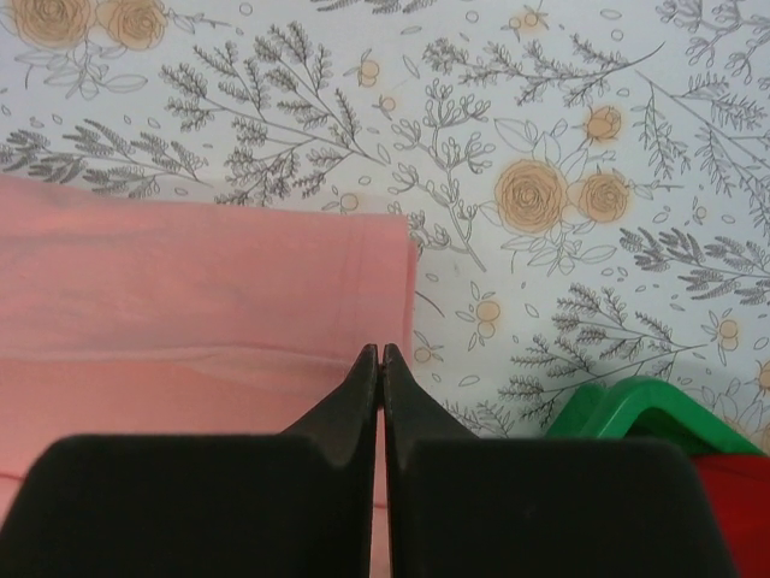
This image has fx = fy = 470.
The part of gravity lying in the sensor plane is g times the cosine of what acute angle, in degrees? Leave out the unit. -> 86
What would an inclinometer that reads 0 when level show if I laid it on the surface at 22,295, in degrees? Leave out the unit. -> 4
